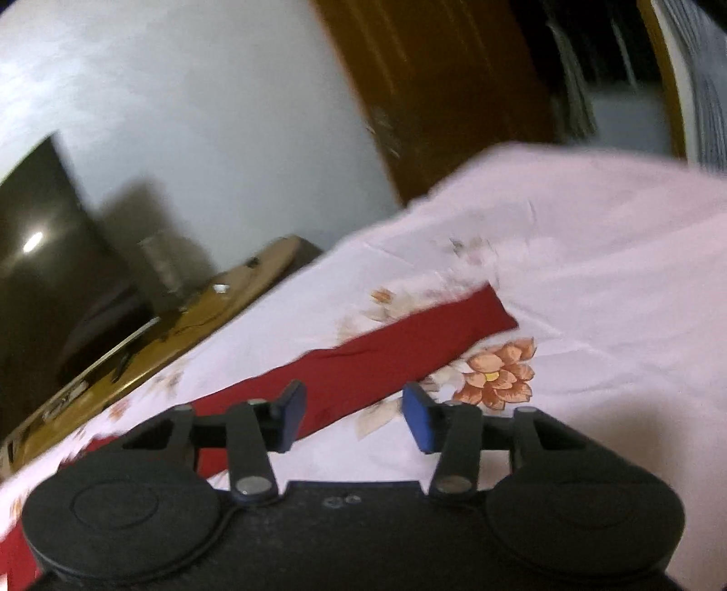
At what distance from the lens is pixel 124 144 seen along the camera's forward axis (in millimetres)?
869

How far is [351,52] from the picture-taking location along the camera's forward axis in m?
0.927

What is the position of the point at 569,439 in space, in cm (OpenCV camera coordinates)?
(5.4, 3.4, 7.1)

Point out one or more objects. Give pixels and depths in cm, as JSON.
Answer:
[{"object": "sheet", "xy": [590, 272], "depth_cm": 26.4}]

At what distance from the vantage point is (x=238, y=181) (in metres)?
1.093

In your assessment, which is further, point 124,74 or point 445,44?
point 445,44

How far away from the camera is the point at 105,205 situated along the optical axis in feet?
2.990

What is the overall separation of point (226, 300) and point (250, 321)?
0.465m

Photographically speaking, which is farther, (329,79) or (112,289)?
(329,79)

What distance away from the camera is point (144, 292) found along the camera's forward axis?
37.26 inches

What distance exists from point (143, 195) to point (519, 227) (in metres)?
1.160

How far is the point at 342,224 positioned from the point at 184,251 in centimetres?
61.3

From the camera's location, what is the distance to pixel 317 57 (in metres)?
1.019

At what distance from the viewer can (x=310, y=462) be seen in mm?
243

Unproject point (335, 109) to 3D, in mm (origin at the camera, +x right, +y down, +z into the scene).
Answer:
(-91, -762, 1127)

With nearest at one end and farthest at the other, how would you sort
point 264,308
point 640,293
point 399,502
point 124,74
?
point 399,502, point 640,293, point 264,308, point 124,74

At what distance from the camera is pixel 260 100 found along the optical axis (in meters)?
1.012

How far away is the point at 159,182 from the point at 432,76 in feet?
3.539
